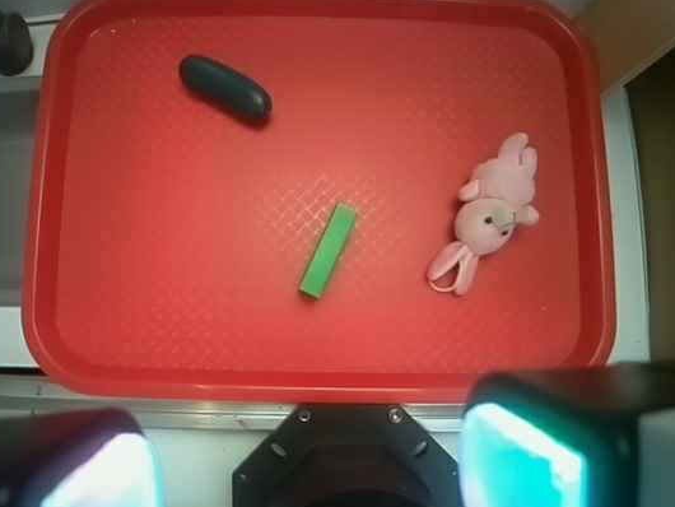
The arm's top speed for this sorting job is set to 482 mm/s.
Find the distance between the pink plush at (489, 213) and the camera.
around 278mm
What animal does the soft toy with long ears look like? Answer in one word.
Rabbit
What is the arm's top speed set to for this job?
482 mm/s
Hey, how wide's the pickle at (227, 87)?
around 26mm
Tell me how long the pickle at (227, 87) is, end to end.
around 72mm
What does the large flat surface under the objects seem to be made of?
It seems to be made of molded plastic with a textured surface.
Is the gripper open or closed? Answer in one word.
Open
